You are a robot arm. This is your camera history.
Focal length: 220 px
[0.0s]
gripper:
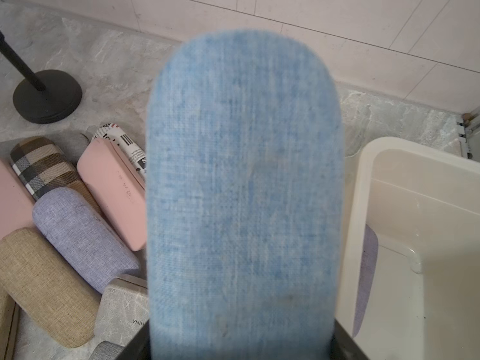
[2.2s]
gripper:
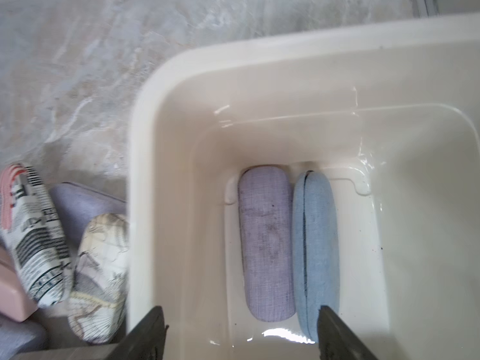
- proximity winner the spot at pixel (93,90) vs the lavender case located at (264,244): the lavender case located at (264,244)
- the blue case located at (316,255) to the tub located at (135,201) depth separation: 107mm
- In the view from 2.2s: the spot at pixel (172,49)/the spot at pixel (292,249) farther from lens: the spot at pixel (172,49)
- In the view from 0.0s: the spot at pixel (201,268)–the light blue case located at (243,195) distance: 23mm
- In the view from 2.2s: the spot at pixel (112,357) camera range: 63mm
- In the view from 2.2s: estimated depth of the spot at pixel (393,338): 239mm
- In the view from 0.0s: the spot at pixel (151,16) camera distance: 487mm
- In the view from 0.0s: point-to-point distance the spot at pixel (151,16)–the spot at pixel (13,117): 331mm
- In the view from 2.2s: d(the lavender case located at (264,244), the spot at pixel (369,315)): 149mm
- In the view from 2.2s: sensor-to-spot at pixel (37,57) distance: 336mm
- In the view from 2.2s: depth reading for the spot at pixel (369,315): 245mm
